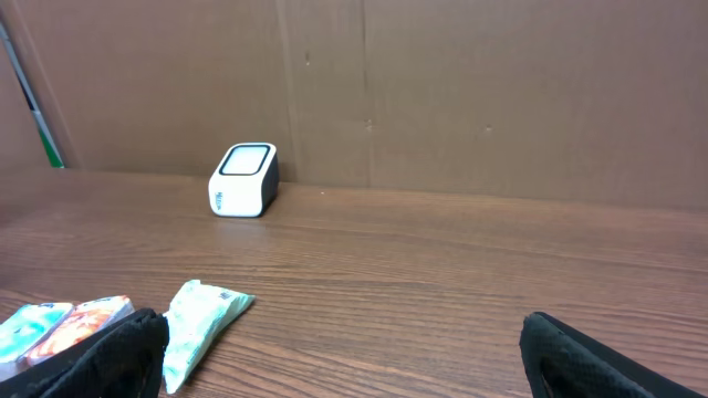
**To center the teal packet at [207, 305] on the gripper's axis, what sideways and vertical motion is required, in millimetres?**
Left: 140 mm; down: 169 mm

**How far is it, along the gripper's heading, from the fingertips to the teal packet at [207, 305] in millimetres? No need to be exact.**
Approx. 199 mm

